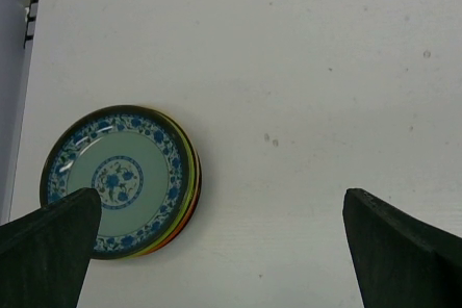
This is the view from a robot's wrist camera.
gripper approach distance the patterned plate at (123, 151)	0.17 m.
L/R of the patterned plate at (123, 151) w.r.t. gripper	Left.
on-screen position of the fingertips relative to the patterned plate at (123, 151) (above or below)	Below.
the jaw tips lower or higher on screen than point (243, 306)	Higher.
